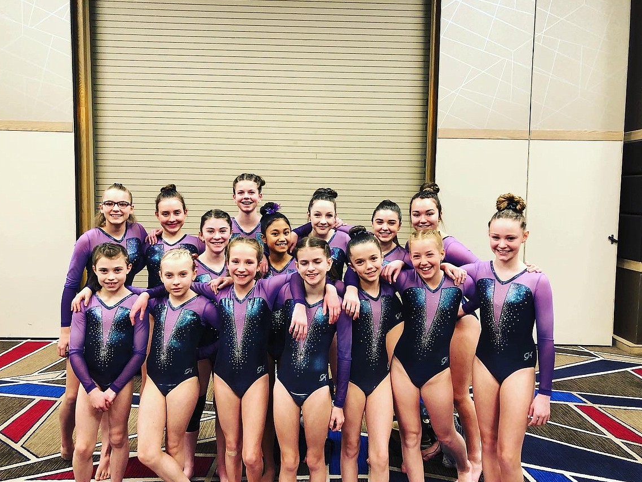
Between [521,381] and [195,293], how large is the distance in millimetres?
1525

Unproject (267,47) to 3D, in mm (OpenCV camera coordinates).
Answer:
(-556, -2019, 5038)

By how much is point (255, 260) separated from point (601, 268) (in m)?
4.22

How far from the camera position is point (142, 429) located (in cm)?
211

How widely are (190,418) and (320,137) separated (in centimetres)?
359

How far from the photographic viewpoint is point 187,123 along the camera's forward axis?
5.09 m

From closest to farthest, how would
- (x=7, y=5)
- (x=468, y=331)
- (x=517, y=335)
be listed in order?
(x=517, y=335), (x=468, y=331), (x=7, y=5)

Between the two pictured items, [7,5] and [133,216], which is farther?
[7,5]

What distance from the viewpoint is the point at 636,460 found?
275 centimetres

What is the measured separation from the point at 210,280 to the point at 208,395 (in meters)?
1.58

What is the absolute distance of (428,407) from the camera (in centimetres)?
226

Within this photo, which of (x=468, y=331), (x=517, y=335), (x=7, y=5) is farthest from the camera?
(x=7, y=5)

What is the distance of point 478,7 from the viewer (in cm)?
470

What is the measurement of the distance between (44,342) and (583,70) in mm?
6034

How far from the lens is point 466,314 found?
2.52 meters

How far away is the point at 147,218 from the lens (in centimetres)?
520

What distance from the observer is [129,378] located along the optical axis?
7.30 feet

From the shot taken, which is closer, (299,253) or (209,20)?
(299,253)

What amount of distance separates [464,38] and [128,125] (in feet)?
11.6

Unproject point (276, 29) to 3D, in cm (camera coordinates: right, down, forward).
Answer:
(-47, -220, 502)

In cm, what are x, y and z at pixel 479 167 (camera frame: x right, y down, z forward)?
(159, -73, 482)

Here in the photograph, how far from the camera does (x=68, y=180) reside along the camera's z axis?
15.7 ft

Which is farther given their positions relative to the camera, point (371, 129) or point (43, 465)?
point (371, 129)
